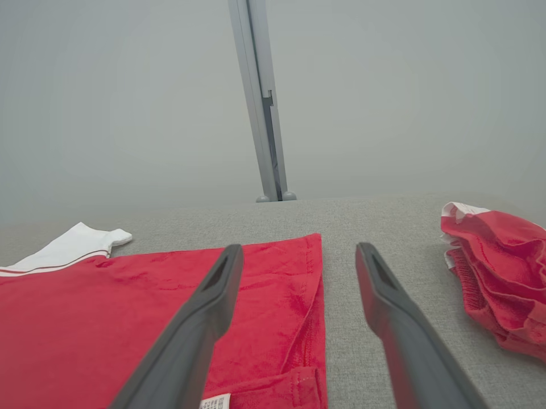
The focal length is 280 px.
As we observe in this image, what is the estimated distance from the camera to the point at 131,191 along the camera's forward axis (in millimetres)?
832

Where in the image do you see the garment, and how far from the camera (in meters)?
[102,307], 0.291 meters

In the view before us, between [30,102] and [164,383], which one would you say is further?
[30,102]

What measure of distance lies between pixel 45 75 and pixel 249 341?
0.825 metres

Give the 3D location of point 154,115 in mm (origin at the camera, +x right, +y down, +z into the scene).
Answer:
(-292, -218, 732)

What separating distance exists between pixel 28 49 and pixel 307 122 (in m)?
0.665

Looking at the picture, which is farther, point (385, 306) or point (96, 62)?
point (96, 62)

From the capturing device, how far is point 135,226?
0.454 metres

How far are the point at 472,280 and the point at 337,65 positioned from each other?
56.0 centimetres

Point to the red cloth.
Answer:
[534, 284]

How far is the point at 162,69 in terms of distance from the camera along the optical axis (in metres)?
0.684

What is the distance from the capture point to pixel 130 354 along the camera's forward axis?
0.235 meters

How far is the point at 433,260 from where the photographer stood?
290 mm

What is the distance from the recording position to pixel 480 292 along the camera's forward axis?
220 millimetres

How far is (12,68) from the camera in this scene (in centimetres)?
70.8

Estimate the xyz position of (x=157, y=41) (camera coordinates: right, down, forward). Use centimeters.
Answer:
(-25.4, -35.9, 66.0)

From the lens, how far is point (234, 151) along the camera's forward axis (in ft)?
2.475

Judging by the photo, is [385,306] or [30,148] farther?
[30,148]

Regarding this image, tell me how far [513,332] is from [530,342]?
1.4cm
